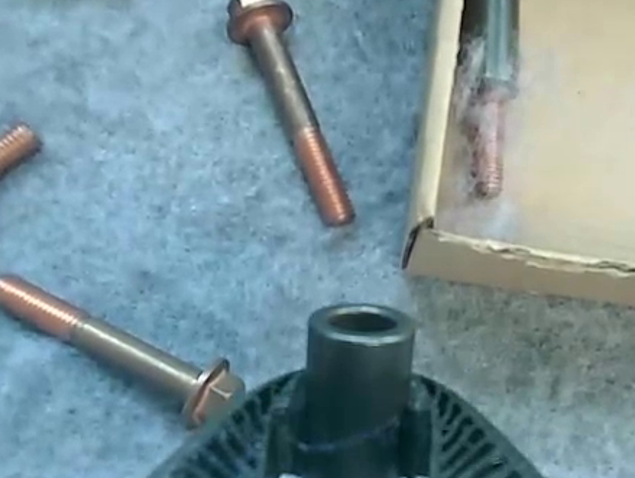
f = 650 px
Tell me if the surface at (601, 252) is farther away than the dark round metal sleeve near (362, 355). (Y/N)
Y
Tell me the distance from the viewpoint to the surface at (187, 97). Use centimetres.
20.8 centimetres
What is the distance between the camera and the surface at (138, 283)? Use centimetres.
19.3 centimetres
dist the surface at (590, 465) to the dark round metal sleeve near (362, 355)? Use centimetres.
10.5 centimetres
